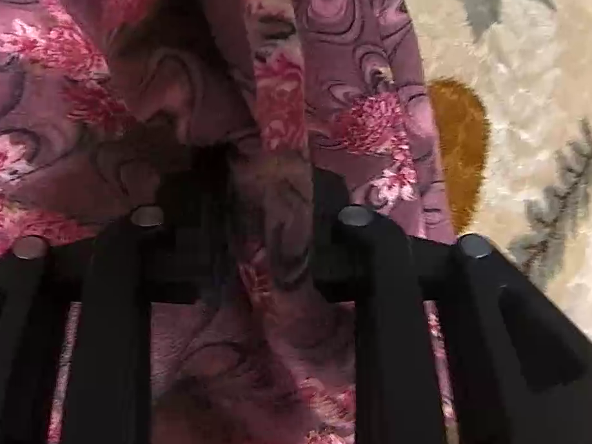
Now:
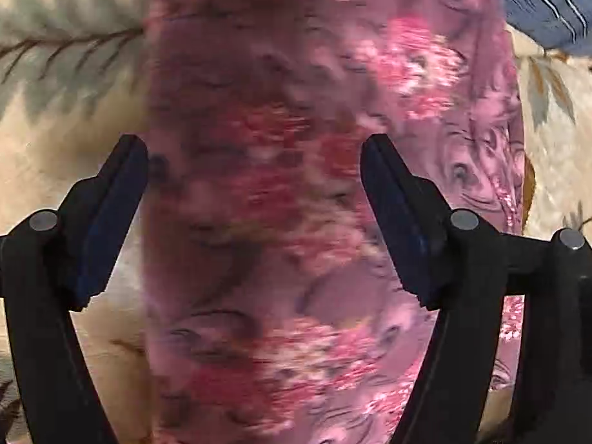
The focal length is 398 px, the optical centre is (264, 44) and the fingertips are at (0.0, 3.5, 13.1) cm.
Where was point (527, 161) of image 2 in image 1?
[466, 95]
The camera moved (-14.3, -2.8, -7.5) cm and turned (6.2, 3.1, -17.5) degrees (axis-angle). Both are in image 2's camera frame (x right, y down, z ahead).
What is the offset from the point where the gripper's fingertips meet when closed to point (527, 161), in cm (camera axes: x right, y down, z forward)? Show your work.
In image 1: (466, 95)
Lens distortion: too large to triangulate
Depth by eye ≈ 26.4 cm
Right of the camera ≈ 21.6 cm
Down from the camera ≈ 9.6 cm
Offset = (right, down, depth) - fingertips = (21.6, 9.6, 26.4) - (0.0, 3.5, 13.1) = (21.6, 6.1, 13.3) cm
Would closing now pinch that exact spot? no
